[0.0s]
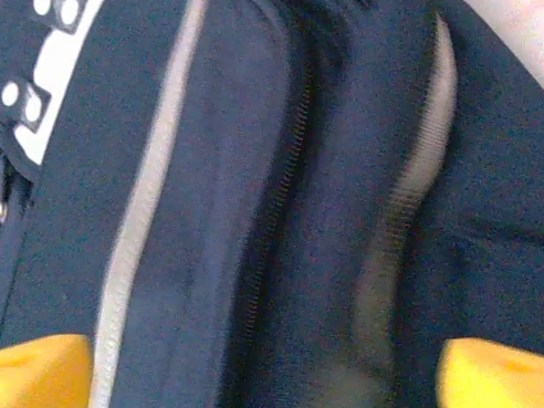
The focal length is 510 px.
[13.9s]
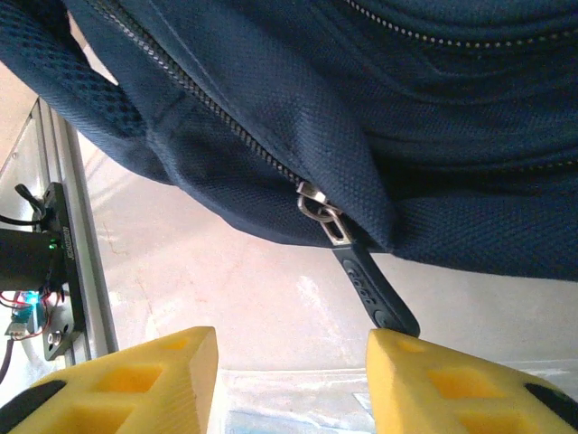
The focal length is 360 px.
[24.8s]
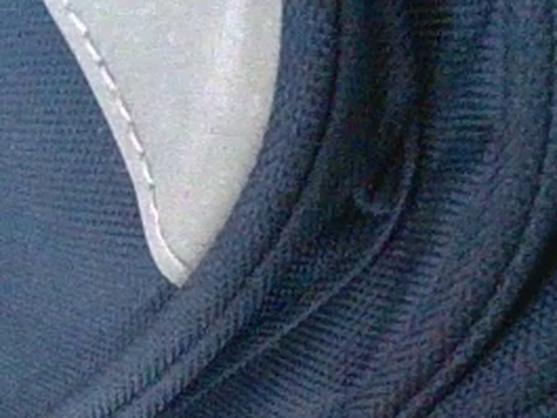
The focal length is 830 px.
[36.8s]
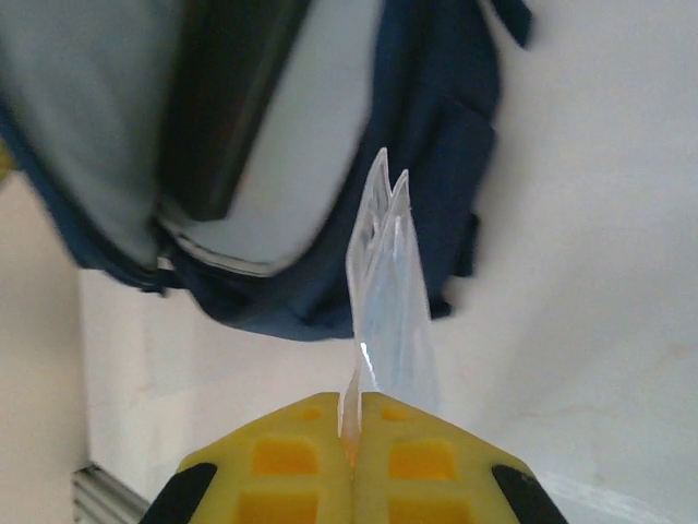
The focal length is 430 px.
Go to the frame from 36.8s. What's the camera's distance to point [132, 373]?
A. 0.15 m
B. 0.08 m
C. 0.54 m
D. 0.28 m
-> C
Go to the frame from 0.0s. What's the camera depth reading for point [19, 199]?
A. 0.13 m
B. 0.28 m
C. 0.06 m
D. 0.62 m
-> B
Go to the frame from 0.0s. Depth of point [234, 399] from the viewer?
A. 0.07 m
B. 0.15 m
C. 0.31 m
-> B
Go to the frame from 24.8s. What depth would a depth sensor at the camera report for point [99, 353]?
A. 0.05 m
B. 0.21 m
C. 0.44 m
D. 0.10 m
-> D
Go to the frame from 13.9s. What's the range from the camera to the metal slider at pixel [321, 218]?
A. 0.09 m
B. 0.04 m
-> A
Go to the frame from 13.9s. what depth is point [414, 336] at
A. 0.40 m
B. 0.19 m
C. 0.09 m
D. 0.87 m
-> C
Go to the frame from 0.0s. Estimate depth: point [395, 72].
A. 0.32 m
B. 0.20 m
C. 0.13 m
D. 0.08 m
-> C
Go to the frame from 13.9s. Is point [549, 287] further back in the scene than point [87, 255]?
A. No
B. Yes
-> A
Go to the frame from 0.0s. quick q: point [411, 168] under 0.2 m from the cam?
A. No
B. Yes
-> B
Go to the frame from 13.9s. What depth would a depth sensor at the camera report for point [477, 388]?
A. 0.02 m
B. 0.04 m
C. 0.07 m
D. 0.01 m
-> C
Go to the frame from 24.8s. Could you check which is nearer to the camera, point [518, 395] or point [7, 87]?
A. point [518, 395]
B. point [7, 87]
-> A
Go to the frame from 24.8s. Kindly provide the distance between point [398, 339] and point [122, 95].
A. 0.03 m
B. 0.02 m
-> A
